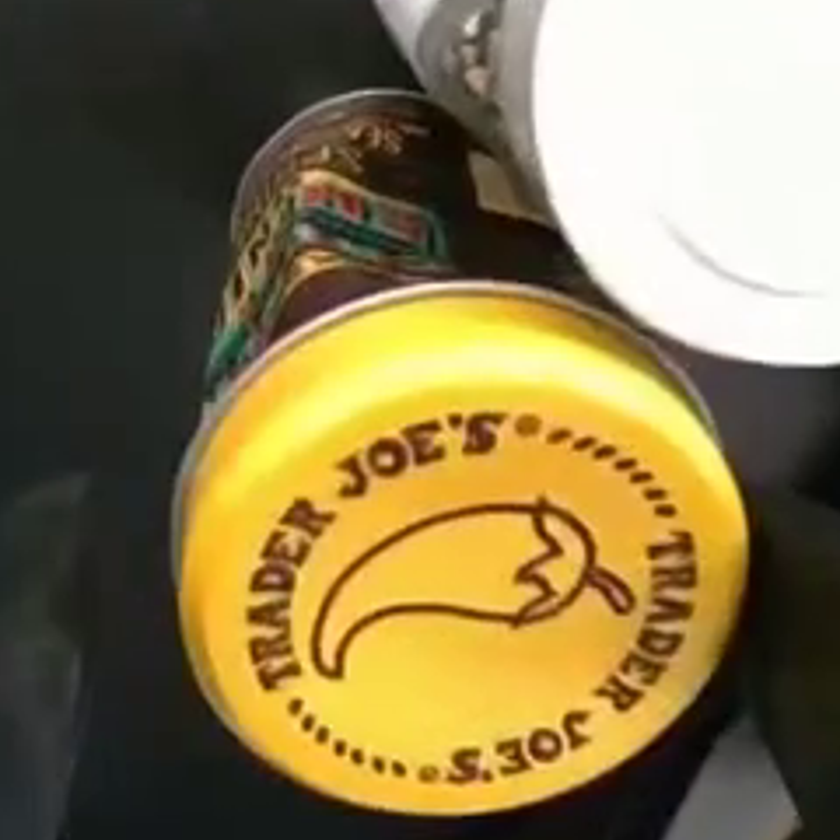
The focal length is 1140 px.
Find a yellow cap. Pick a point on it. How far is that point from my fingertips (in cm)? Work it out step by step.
Where the fingertips would meet: pixel (414, 524), depth ≈ 10.9 cm
Yellow cap: pixel (460, 516), depth ≈ 9.0 cm
Ahead = object depth - fingertip depth = 9.0 - 10.9 = -1.9 cm
Right of the fingertips ≈ 0.2 cm
Down from the fingertips ≈ -0.4 cm
Straight-line distance = √(ahead² + right² + down²) = √((-1.9)² + 0.2² + (-0.4)²) = 2.0 cm
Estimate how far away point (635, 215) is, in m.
0.082
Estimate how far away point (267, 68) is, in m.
0.185
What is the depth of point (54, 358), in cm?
20.5
